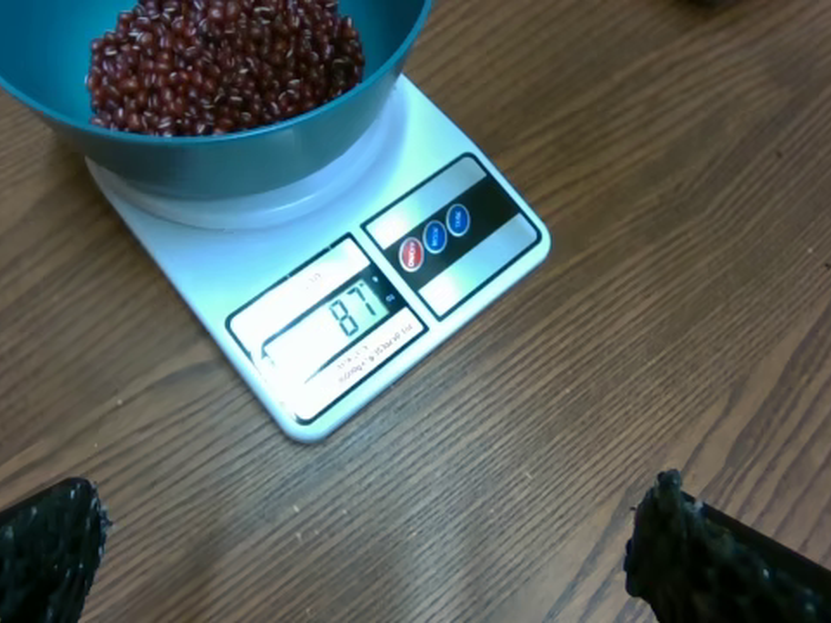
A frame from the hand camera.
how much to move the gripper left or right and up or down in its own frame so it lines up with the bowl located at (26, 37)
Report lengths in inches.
left by 5.2 inches, then up by 2.9 inches

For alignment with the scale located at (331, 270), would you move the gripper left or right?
left

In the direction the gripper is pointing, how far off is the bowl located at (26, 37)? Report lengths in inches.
6.5 inches

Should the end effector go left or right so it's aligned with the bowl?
left

